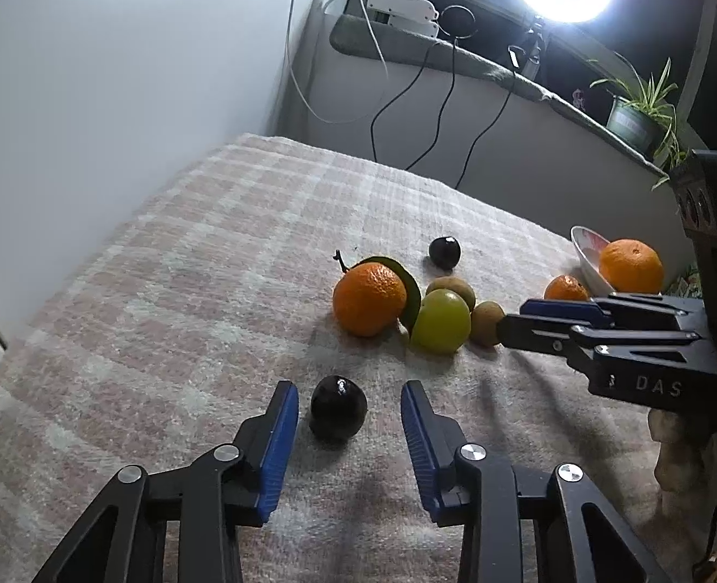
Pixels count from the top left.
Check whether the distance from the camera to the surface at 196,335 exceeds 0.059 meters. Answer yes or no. yes
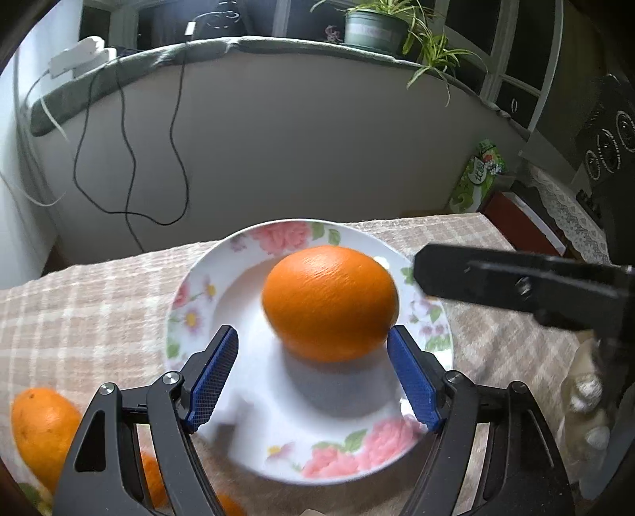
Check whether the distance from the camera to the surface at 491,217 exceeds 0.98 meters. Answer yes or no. no
